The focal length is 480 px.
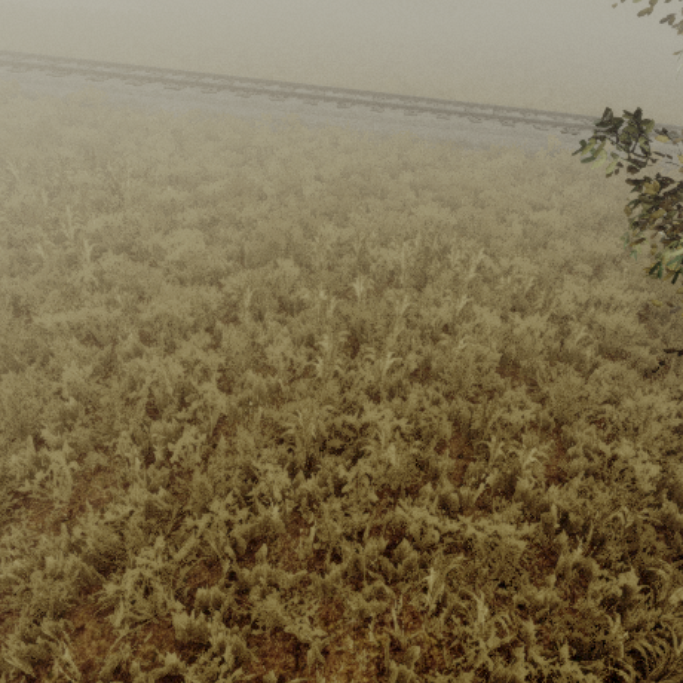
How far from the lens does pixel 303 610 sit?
413 cm

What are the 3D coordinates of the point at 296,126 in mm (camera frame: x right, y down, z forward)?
(-1209, -6023, 13091)

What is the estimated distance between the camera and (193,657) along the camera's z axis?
3.89 meters

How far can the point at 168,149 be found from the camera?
11.8 meters

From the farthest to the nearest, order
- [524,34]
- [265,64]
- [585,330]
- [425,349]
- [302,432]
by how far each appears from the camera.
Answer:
[524,34] → [265,64] → [585,330] → [425,349] → [302,432]

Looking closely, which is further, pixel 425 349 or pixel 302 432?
pixel 425 349

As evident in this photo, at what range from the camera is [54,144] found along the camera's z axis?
11.4 meters

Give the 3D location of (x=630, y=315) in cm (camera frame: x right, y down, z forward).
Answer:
(409, -37, 630)

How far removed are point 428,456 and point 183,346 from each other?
123 inches

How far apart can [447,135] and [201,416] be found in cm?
1213

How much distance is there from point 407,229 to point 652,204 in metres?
4.41

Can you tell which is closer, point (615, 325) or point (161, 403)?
point (161, 403)

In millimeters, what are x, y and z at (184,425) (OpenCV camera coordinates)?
(-1619, 864, 5308)

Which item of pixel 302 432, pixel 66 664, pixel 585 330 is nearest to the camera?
pixel 66 664

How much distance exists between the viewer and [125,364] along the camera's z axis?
5.92 m

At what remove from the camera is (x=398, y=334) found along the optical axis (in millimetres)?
6555

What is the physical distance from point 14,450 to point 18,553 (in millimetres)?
1014

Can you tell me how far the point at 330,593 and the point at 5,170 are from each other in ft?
36.6

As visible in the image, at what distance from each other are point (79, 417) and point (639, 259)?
9823 millimetres

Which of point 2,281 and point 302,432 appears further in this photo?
point 2,281

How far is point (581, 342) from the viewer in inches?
265

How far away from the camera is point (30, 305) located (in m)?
6.98

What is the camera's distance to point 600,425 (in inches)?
225
